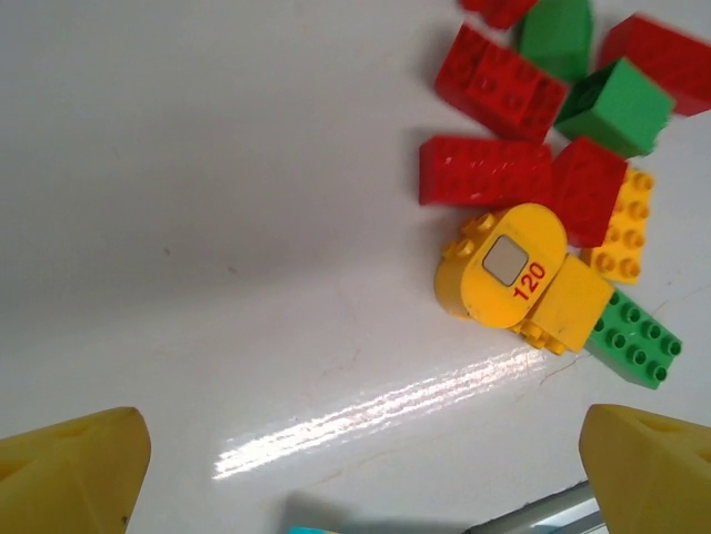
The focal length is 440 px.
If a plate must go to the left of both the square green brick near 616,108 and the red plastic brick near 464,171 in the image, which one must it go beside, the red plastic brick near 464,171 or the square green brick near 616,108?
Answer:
The red plastic brick.
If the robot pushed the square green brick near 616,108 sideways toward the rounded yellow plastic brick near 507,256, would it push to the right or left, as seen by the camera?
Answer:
Left.
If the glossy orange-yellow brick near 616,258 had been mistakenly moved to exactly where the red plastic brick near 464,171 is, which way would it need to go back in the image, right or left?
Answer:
Right.
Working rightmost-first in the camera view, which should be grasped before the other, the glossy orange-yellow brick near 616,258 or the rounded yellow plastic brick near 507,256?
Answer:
The glossy orange-yellow brick.
